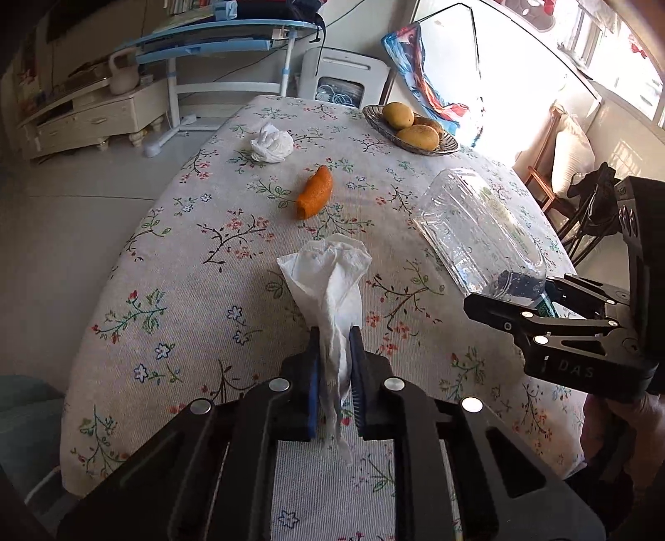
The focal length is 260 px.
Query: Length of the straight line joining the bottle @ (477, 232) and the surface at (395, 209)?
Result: 3.3 in
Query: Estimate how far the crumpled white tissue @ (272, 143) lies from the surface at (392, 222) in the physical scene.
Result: 5.2 in
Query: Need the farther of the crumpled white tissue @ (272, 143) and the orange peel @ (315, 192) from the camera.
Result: the crumpled white tissue
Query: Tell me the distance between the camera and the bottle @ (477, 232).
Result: 5.6 in
